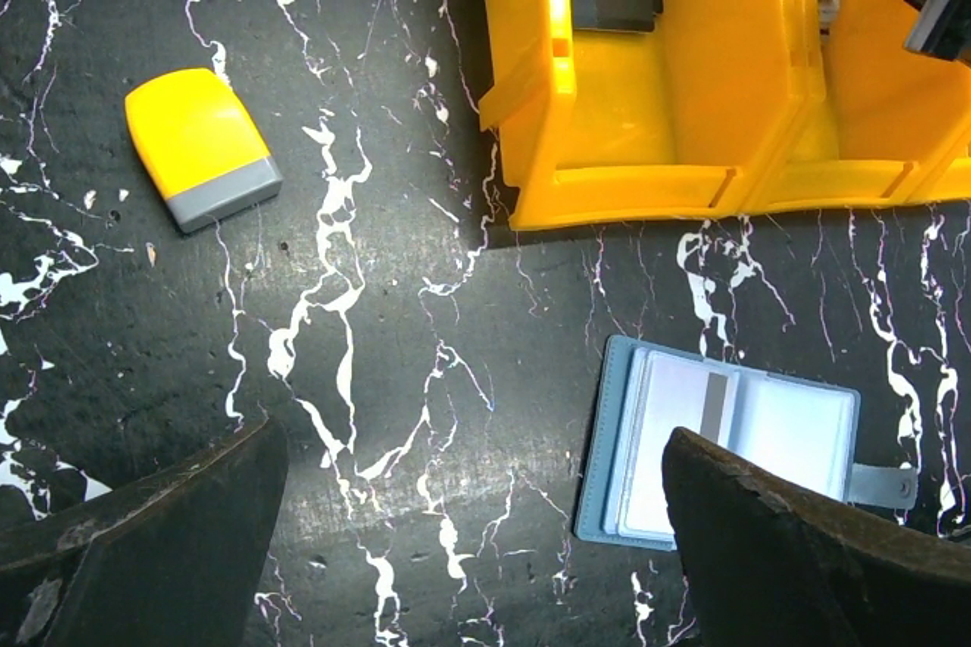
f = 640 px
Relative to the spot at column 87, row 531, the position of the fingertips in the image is higher.
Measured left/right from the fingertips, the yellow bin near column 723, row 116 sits 11.8 cm right.
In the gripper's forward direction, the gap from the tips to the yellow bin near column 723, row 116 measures 20.0 cm.
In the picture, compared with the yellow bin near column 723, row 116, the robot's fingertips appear lower.
